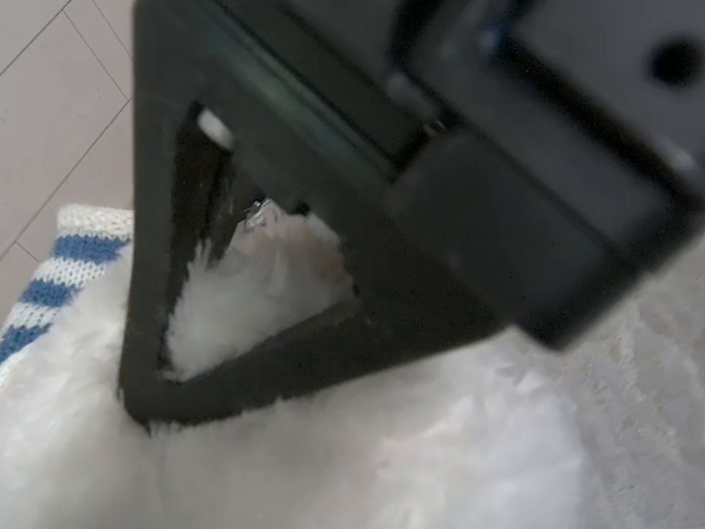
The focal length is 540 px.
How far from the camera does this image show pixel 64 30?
21.33 inches

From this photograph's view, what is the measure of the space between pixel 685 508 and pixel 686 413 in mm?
51

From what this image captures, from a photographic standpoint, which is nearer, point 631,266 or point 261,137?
point 631,266

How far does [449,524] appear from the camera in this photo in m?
0.09

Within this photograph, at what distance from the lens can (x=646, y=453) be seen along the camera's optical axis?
0.34 m

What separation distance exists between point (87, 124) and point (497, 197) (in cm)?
64.6

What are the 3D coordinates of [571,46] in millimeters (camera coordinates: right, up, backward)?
(16, 15, -43)

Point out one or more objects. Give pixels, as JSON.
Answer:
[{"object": "teddy bear", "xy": [273, 496]}]

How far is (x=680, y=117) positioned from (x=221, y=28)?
0.05 meters

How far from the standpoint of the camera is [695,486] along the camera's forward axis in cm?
32.8

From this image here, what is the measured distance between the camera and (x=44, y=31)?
524mm

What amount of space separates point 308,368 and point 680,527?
0.31 m

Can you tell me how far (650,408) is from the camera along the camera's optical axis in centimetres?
35.5

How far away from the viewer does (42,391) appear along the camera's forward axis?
109 mm

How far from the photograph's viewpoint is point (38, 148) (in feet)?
1.79

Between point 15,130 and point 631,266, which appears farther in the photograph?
point 15,130

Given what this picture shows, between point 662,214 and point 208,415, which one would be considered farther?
point 208,415

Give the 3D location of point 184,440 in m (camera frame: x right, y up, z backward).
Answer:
(-0.033, -0.032, -0.100)
